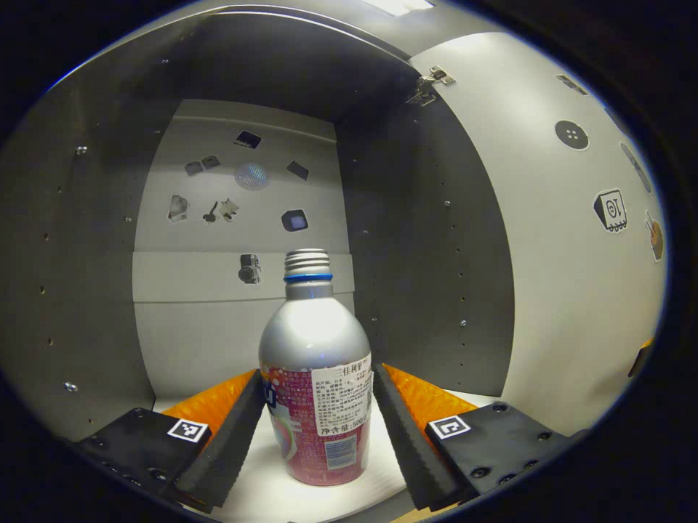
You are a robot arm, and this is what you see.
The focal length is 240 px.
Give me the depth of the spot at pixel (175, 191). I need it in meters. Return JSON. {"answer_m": 0.268}
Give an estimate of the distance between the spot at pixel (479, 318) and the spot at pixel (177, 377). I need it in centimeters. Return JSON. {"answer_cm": 39.4}
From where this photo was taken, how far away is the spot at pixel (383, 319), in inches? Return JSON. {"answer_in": 13.9}
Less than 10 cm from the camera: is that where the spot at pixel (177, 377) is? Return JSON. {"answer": false}
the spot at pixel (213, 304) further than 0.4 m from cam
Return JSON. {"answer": false}
